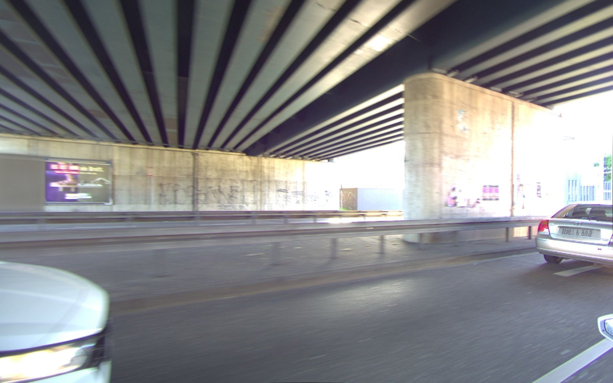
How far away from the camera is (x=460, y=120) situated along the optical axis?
9581mm

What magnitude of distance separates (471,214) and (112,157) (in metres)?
22.2

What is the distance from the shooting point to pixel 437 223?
7.75m

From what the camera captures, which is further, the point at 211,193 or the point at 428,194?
the point at 211,193

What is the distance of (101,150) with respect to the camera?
69.7ft

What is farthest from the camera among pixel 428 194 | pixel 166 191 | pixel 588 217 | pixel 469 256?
pixel 166 191

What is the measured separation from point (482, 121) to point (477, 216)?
3417 millimetres

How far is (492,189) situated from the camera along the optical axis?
10.5 meters

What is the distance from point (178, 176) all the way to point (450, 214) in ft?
66.6

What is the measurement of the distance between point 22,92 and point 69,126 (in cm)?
694

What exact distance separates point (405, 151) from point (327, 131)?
11.9 metres

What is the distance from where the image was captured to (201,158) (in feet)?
80.9

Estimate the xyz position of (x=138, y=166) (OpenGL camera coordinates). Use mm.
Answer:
(-12176, 1860, -22399)

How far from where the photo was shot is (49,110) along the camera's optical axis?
1516cm

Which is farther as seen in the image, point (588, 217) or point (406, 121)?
point (406, 121)

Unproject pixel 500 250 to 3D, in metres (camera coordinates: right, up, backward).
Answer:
(4.96, -1.42, -8.14)

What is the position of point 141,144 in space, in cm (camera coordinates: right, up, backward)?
(-1211, 346, -2271)

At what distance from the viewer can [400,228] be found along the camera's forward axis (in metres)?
7.05

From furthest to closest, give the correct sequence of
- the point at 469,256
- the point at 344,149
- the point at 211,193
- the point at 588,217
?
1. the point at 344,149
2. the point at 211,193
3. the point at 469,256
4. the point at 588,217

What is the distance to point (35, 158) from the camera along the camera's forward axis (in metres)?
19.5

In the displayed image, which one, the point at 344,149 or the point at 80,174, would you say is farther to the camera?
the point at 344,149

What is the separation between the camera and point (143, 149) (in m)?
22.6

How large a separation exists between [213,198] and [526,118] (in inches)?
823
